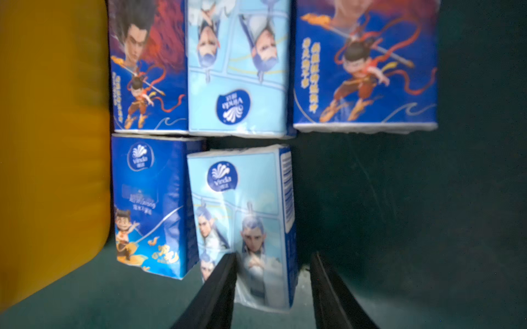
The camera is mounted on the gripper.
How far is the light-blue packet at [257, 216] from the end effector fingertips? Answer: 29 mm
